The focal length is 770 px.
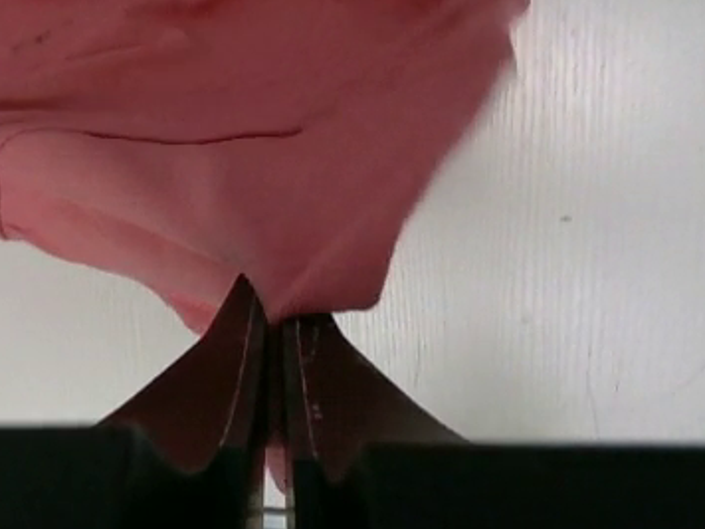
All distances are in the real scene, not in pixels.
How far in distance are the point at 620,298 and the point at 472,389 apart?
0.309ft

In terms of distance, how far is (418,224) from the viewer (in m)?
0.422

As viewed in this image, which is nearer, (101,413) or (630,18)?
(630,18)

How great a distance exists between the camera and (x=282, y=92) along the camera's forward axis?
0.367m

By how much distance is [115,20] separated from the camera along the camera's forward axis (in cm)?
36.0

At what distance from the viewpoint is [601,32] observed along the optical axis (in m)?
0.385

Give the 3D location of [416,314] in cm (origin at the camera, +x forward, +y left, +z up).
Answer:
(43.8, -3.5, -2.7)

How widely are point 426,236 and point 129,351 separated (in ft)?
0.628

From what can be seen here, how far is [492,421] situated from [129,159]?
0.817ft

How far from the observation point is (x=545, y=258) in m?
0.422

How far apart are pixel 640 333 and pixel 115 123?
0.293 m

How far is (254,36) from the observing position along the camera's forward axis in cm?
36.7

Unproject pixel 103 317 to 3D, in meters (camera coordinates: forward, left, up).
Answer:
(0.459, 0.150, -0.032)

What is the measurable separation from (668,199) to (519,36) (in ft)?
0.368

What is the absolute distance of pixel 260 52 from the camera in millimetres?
367

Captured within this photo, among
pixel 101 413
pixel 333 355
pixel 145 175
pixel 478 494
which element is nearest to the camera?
pixel 478 494

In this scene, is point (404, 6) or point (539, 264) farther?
point (539, 264)

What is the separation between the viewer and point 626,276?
0.420 meters

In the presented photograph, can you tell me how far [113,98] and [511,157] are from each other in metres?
0.205

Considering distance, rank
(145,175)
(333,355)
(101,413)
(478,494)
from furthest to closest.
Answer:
(101,413) → (145,175) → (333,355) → (478,494)

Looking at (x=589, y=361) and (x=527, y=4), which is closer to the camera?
(x=527, y=4)

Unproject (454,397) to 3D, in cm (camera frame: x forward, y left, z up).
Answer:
(45.1, -5.7, -7.4)

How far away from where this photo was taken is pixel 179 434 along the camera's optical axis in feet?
0.243
